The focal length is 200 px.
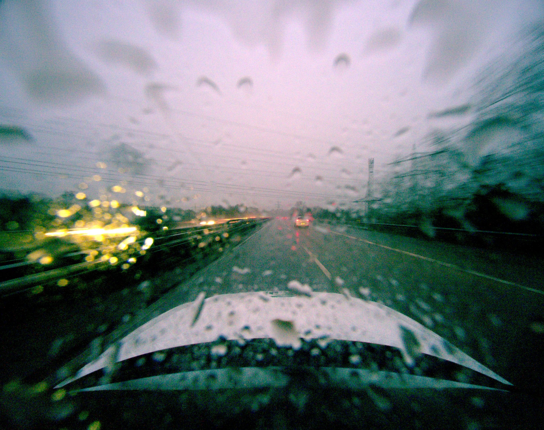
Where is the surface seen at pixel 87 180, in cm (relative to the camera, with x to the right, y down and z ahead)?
(-417, -74, 452)

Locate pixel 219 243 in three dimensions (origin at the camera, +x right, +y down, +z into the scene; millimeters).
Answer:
(-3001, 1577, 10853)

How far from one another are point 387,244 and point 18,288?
483 inches

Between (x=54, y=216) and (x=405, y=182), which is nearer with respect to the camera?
(x=54, y=216)

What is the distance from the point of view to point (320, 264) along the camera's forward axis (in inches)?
253

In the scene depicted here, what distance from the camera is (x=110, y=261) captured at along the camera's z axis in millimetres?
6037

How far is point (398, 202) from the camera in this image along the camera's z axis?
85.6 ft

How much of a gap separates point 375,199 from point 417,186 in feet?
17.1

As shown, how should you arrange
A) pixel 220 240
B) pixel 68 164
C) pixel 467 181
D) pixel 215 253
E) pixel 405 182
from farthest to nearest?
pixel 405 182 > pixel 467 181 > pixel 220 240 > pixel 215 253 > pixel 68 164

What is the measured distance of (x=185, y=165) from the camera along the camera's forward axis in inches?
204

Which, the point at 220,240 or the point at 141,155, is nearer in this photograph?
the point at 141,155

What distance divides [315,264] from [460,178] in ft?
61.4

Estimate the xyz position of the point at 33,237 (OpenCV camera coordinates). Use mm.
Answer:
(-19842, 1949, 16663)

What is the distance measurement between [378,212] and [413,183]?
5.23 meters

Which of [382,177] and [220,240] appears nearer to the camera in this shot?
[220,240]

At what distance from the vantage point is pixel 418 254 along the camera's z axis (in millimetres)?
7653

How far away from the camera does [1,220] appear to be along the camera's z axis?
15.3 meters

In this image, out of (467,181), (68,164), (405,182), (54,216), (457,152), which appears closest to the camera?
(68,164)

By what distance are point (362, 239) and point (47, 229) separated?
85.1ft

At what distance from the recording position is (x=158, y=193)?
4.97 meters

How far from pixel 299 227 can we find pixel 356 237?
38.7 ft

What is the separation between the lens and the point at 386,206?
2776 cm

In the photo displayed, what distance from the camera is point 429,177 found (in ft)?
69.5
